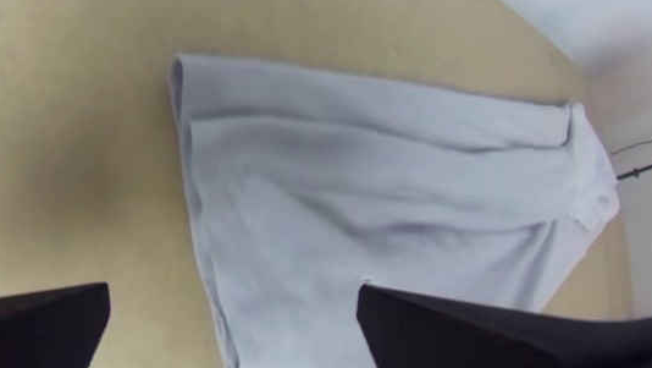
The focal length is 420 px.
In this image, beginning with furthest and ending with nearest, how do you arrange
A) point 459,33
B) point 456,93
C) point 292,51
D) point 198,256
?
point 459,33 → point 456,93 → point 292,51 → point 198,256

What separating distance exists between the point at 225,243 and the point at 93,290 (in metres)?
0.09

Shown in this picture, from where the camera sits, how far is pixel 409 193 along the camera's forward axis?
26.2cm

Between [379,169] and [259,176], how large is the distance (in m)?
0.08

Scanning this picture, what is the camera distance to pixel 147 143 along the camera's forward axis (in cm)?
16.2

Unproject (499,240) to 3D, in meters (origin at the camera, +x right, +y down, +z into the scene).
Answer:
(0.146, 0.045, 0.327)

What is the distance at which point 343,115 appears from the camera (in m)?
0.24

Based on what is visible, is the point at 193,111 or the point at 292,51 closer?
the point at 193,111

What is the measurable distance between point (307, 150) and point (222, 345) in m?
0.10

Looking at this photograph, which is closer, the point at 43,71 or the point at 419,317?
the point at 419,317

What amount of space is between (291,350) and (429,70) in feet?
0.78

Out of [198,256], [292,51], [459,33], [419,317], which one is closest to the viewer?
[419,317]

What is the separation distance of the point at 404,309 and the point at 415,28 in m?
0.29

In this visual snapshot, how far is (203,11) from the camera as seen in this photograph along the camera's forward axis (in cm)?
19.7

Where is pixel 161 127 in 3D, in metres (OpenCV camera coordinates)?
(-0.069, -0.024, 0.168)

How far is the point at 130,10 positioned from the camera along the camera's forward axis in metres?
0.17

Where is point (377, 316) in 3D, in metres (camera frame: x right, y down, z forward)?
(0.014, 0.033, 0.102)

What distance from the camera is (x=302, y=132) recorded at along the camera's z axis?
0.713ft

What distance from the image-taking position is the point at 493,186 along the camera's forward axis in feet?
1.11

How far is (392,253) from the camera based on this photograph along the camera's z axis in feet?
0.79

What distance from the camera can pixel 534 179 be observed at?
0.41 m

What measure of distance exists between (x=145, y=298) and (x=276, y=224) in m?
0.07

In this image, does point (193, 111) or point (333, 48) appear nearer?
point (193, 111)
